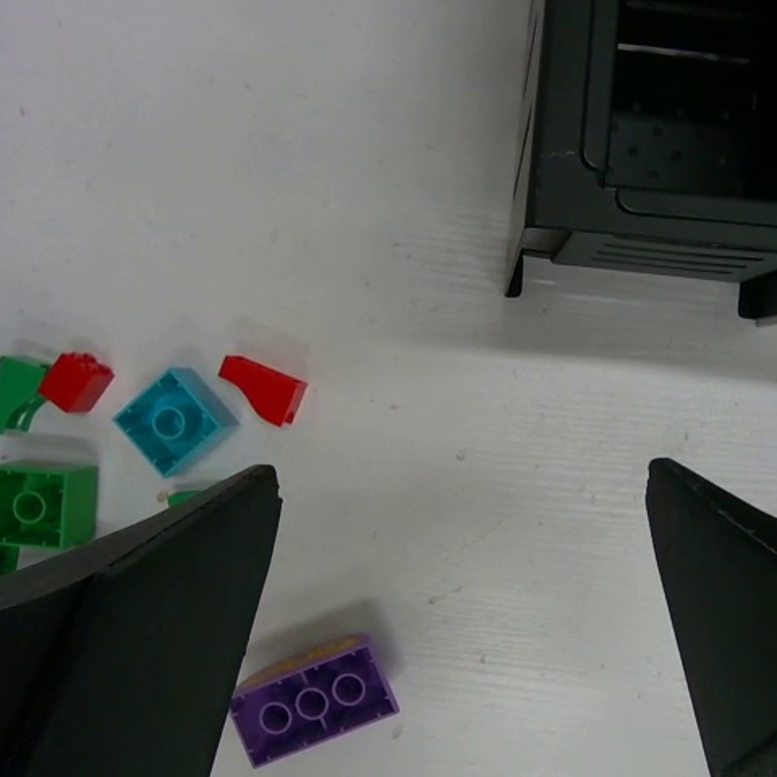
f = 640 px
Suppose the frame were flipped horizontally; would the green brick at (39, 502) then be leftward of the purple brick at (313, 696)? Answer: no
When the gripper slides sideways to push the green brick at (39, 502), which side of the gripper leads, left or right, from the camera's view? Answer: left
